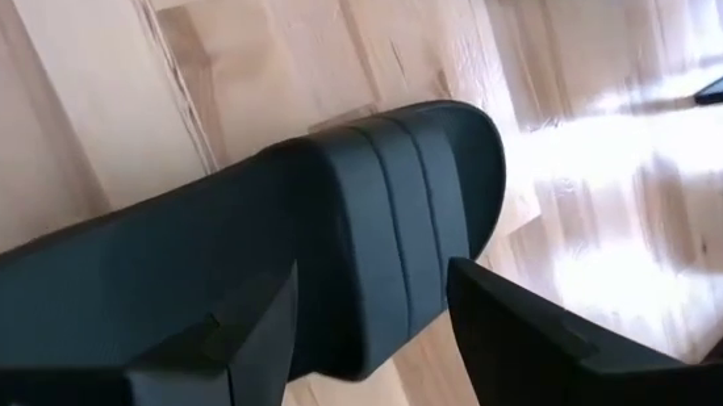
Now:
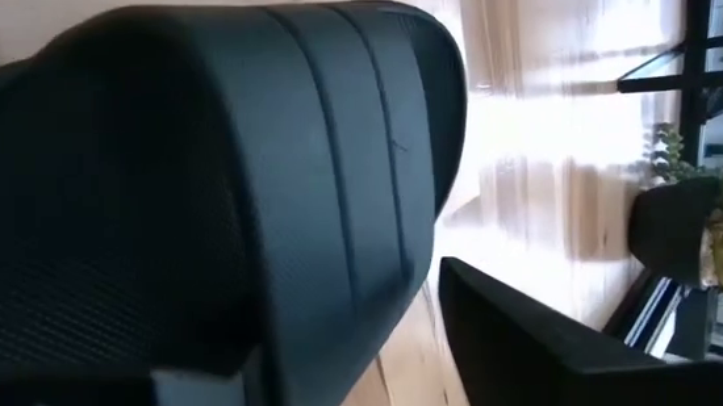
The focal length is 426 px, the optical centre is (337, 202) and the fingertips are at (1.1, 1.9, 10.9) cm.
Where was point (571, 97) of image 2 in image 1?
[634, 118]
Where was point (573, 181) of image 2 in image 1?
[650, 195]
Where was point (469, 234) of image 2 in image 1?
[535, 249]
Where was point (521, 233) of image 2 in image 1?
[591, 246]
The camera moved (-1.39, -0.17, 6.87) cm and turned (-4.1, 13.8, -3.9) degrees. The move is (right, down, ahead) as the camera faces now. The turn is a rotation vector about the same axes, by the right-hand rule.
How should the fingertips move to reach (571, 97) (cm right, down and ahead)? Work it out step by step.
Same point in image 1: (634, 118)
Lens distortion: small
Corrected for the turn = (634, 118) rotated by (4.1, -13.8, 3.9) degrees = (509, 113)
Shift in x = 509 - 571 = -62 px
Pixels from centre = 509 - 337 = 172 px
Depth = (focal length * move right - pixels from centre * move ahead) / shift = (426 * (-1.39) - 172 * 6.87) / (-62) = (-592.14 - 1181.64) / (-62) = -1773.78 / (-62) = 28.6 cm
Right of the camera: about 15.9 cm
Down from the camera: about -7.1 cm
From the fingertips = (right, down, depth) - fingertips = (15.9, -7.1, 28.6) - (1.1, 1.9, 10.9) = (14.8, -9.0, 17.7) cm
Between the fingers? no
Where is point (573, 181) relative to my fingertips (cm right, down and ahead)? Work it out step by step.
Same point in image 1: (650, 195)
Lens distortion: small
Corrected for the turn = (650, 195) rotated by (4.1, -13.8, 3.9) degrees = (515, 183)
Shift in x = 515 - 573 = -58 px
Pixels from centre = 515 - 337 = 178 px
Depth = (focal length * move right - pixels from centre * move ahead) / shift = (426 * (-1.39) - 178 * 6.87) / (-58) = (-592.14 - 1222.86) / (-58) = -1815 / (-58) = 31.3 cm
Right of the camera: about 17.6 cm
Down from the camera: about -1.5 cm
From the fingertips = (right, down, depth) - fingertips = (17.6, -1.5, 31.3) - (1.1, 1.9, 10.9) = (16.5, -3.4, 20.4) cm
Between the fingers? no
